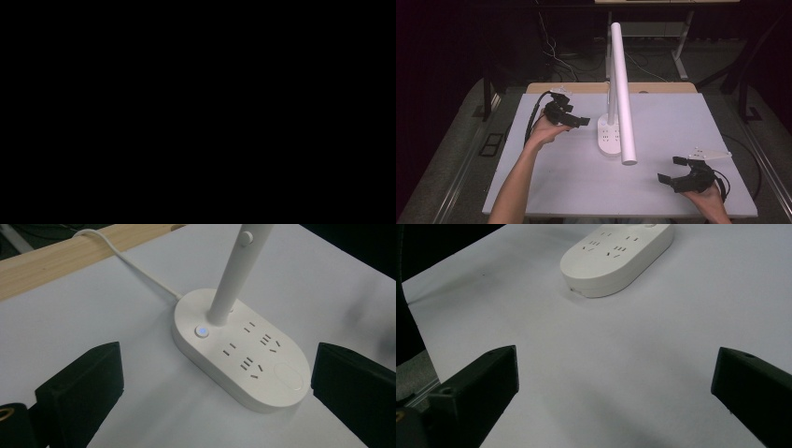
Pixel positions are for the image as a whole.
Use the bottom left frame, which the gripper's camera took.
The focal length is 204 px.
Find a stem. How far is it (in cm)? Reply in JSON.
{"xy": [233, 276], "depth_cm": 17.8}
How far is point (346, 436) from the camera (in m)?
0.232
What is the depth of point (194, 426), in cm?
20.7
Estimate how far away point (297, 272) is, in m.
0.379
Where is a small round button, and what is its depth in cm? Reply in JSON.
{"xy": [201, 332], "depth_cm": 22.7}
